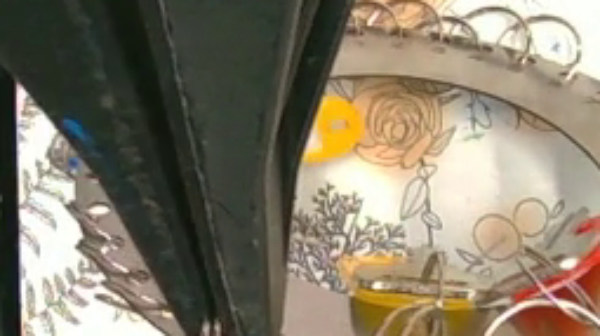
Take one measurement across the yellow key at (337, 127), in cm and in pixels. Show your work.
True size ≈ 1.8 cm
Edges: (324, 161), (348, 102)
Size in the image = √((348 - 324)² + (161 - 102)²) = 64 px
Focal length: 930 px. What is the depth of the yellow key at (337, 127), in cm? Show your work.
Distance from the camera = focal length · true size / size in the image = 930 · 1.8 / 64 = 26.2 cm
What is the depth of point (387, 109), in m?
0.253
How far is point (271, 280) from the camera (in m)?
0.133
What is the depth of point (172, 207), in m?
0.122
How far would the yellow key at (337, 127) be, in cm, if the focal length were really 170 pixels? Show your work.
Distance from the camera = focal length · true size / size in the image = 170 · 1.8 / 64 = 4.8 cm
